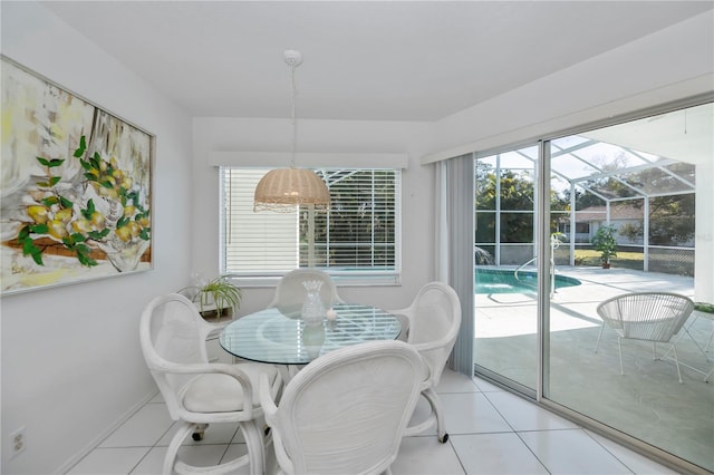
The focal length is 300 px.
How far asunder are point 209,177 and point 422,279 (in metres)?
2.50

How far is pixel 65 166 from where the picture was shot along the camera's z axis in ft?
5.39

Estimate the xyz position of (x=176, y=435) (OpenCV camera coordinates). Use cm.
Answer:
(-94, 103, 157)

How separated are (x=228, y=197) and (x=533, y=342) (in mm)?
3209

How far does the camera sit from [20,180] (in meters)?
1.41

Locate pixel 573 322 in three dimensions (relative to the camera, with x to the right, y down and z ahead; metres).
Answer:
(1.65, 0.65, 2.29)

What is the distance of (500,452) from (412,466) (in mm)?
579

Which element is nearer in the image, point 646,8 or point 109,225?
point 646,8

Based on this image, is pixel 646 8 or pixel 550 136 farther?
pixel 550 136

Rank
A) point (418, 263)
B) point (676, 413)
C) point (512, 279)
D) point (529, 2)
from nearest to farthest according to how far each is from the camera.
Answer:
1. point (529, 2)
2. point (676, 413)
3. point (512, 279)
4. point (418, 263)

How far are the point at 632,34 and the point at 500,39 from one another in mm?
756

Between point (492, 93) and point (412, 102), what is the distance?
0.67m

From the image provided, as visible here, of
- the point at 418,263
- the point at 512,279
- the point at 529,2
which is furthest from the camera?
the point at 418,263

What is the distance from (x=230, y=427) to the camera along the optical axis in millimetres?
2111

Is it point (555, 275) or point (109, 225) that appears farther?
point (555, 275)

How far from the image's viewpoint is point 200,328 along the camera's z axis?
6.51ft

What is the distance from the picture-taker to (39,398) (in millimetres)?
1552

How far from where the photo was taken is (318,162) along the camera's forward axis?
3.09m

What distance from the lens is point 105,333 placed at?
198 centimetres

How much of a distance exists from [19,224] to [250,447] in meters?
1.54

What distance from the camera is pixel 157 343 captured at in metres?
1.66

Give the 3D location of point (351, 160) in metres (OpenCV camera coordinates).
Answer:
(-0.05, -0.80, 3.12)

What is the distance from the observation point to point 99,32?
1.79 m
